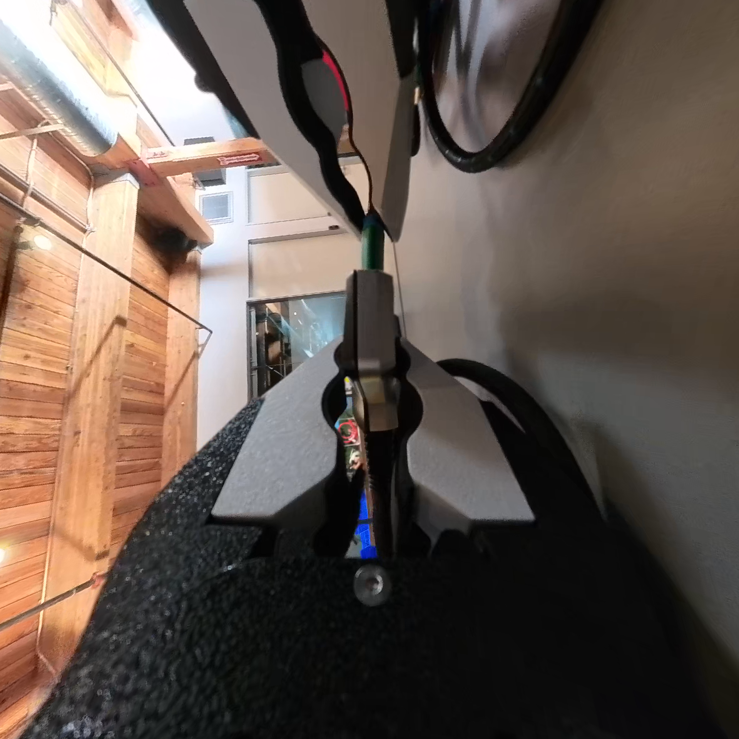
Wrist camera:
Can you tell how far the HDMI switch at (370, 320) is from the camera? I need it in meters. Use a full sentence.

Seen from the camera, the HDMI switch at (370, 320) lies at a depth of 0.105 meters.

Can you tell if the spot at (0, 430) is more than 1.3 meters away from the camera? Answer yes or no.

yes

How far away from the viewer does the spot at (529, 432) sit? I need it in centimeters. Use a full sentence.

The estimated depth of the spot at (529, 432) from the camera is 9.5 centimeters.

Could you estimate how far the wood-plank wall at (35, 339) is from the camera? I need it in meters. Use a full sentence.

The depth of the wood-plank wall at (35, 339) is 2.500 meters.

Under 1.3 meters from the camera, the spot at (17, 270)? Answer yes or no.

no

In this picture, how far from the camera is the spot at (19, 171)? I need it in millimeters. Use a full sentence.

The spot at (19, 171) has a depth from the camera of 2530 millimeters.

